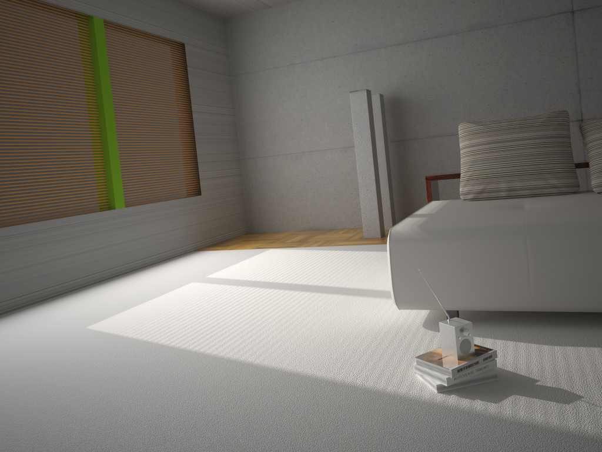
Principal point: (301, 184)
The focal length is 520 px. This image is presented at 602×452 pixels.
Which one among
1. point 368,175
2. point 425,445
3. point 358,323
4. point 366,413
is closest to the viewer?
point 425,445

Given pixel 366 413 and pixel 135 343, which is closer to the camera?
pixel 366 413

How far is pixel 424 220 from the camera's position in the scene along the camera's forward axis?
2.99 m

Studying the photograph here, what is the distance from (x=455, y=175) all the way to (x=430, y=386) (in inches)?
94.4

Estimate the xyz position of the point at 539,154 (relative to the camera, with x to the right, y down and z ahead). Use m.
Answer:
(1.68, -0.21, 3.66)

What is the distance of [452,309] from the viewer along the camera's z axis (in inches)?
105

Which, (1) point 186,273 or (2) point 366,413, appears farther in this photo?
(1) point 186,273

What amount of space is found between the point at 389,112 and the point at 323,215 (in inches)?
65.3

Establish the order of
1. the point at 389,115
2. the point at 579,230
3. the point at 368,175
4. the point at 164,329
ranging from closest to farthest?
the point at 579,230 < the point at 164,329 < the point at 368,175 < the point at 389,115

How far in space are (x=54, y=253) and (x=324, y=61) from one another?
13.7ft

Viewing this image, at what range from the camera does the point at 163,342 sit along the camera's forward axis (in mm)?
2914

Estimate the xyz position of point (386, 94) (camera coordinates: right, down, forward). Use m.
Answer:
(1.10, -1.16, 6.71)

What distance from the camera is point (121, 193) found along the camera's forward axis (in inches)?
210

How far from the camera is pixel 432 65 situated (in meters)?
6.46

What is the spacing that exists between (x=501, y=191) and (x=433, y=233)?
4.18 ft

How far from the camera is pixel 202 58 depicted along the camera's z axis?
692 cm

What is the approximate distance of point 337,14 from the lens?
271 inches

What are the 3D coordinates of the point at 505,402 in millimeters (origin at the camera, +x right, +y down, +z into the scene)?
(723, 769, 1835)

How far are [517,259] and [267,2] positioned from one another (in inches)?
217

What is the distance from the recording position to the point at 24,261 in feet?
13.9

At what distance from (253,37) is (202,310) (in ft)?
15.9

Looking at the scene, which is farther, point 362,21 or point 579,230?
point 362,21

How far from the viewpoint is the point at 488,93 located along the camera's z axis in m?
6.23
